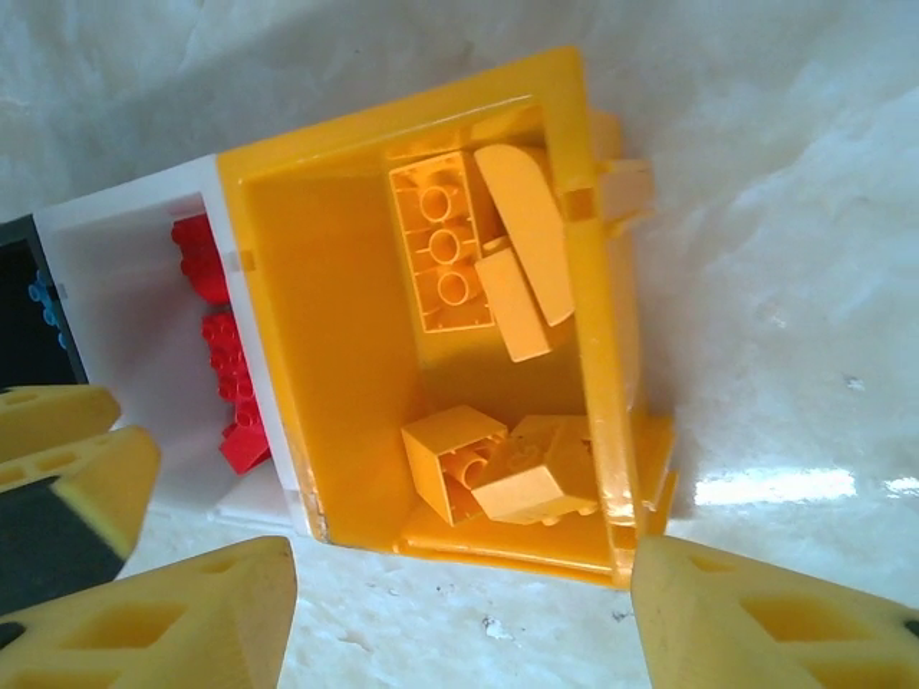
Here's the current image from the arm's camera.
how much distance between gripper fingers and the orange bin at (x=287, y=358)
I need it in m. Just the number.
0.123
